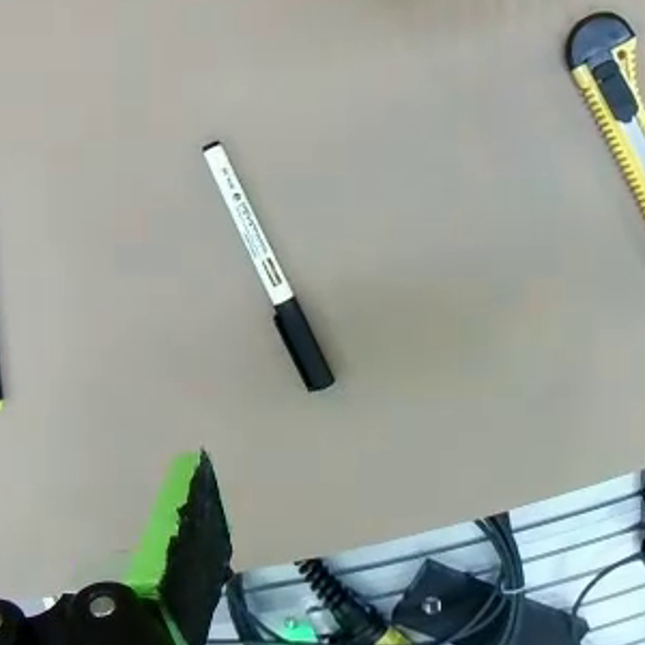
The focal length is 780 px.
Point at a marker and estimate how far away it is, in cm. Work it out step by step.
Location: (291, 325)
Edges: (206, 145), (322, 388)
Apparent size = sqrt((322 - 206)^2 + (388 - 145)^2) = 269 px
Actual size: about 13.6 cm
Depth = focal length * actual size / apparent size = 780 * 13.6 / 269 = 39.4 cm
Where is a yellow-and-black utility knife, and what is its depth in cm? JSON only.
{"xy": [600, 46], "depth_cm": 37.0}
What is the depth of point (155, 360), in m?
0.403
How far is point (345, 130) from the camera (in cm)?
38.6
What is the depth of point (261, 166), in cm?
38.9
